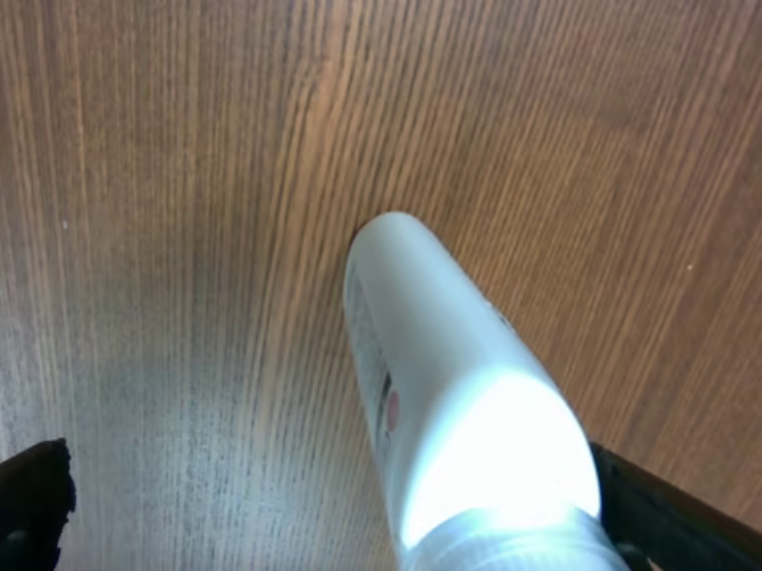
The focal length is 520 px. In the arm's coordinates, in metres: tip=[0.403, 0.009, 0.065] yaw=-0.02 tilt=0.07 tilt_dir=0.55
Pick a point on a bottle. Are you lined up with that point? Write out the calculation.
Bottle: at (481, 451)
Going straight down, the gripper lands at: (303, 288)
Error right in the picture ≈ 0.023 m
Error up in the picture ≈ 0.017 m, ignoring height (the point only appears below the landing spot because of the viewpoint)
Picture right, in the arm's axes = (cos(yaw), sin(yaw)) = (cos(-0.02), sin(-0.02)) = (1.000, -0.020)
Picture up, in the arm's axes = (-sin(yaw), cos(yaw)) = (0.020, 1.000)
Move = error right × picture right + error up × picture up = 0.023 × (1.000, -0.020) + 0.017 × (0.020, 1.000) = (0.023, 0.017) m
Goal = tip + move = (0.403, 0.009) + (0.023, 0.017) = (0.426, 0.026) m
Length of the move = √(0.023² + 0.017²) = 0.029 m
Lined up (within 0.02 m)? 0.029 ≥ 0.02, so no
